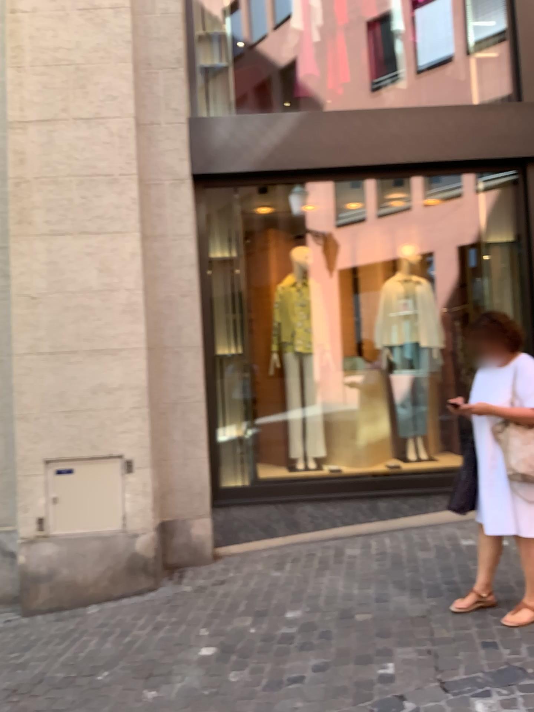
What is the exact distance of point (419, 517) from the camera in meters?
4.83

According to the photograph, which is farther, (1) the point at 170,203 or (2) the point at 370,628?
(1) the point at 170,203

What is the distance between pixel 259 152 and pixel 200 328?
1.45 m

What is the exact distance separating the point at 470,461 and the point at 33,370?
303 centimetres

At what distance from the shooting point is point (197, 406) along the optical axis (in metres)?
4.63

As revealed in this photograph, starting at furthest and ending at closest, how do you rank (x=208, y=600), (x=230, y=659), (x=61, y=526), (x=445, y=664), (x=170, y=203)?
(x=170, y=203) > (x=61, y=526) > (x=208, y=600) > (x=230, y=659) > (x=445, y=664)

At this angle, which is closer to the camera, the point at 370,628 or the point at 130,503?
the point at 370,628

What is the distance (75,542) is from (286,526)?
5.22 feet

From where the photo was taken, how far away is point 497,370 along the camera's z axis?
303 cm

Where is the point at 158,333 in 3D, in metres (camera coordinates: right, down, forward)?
(-0.84, -0.15, 4.60)

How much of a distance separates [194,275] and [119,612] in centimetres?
243

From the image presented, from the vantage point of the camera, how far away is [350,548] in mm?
4426

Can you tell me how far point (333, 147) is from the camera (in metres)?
4.85

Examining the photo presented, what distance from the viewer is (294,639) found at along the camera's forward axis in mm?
3205

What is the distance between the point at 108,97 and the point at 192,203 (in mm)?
980

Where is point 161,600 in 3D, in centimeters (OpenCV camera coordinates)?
(-71, 163, 398)

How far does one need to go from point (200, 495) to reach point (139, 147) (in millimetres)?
2692

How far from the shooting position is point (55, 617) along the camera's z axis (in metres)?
4.04

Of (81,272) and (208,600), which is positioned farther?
(81,272)

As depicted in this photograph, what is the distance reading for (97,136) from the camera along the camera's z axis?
4484 millimetres

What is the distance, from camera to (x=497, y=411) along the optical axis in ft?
9.64

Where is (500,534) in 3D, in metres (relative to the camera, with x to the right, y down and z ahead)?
(1.13, 0.87, 2.92)

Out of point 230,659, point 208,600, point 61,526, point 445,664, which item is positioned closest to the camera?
point 445,664
